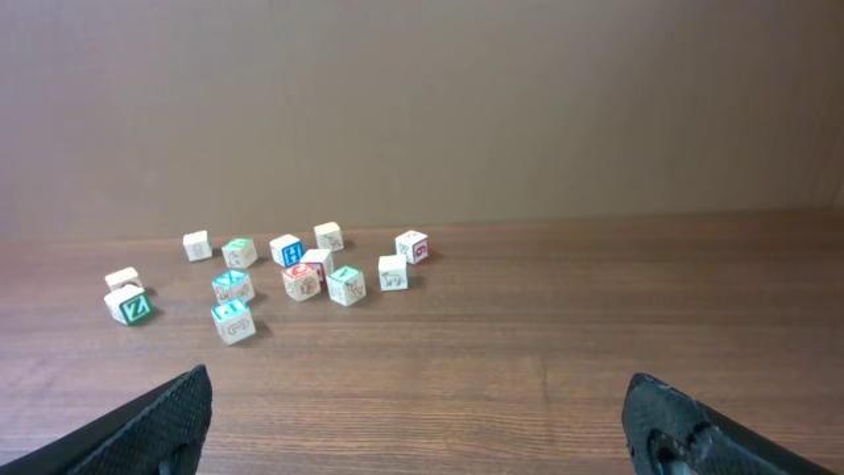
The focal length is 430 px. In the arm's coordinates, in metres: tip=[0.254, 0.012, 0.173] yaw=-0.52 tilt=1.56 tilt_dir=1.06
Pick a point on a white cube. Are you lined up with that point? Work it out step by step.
White cube: at (232, 316)
Where the gripper would land, going straight down: below the image
Error right in the image ≈ -0.194 m
Error up in the image ≈ 0.265 m
Image right, in the arm's axes = (cos(yaw), sin(yaw)) = (cos(-0.52), sin(-0.52)) = (0.868, -0.497)
Image up, in the arm's axes = (-sin(yaw), cos(yaw)) = (0.497, 0.868)
Move = error right * image right + error up * image up = -0.194 * (0.868, -0.497) + 0.265 * (0.497, 0.868) = (-0.037, 0.326) m
Goal = tip + move = (0.254, 0.012) + (-0.037, 0.326) = (0.217, 0.338) m
Distance to move = sqrt((-0.037)^2 + 0.326^2) = 0.328 m
Lined up (within 0.02 m)? 0.328 >= 0.02, so no
